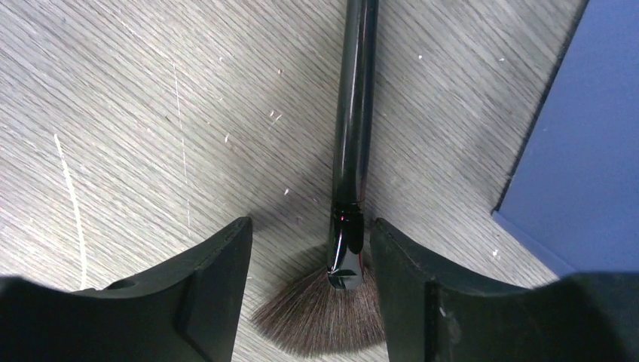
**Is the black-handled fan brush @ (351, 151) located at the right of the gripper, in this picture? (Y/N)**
Y

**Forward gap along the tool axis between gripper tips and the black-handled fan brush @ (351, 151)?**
11 millimeters

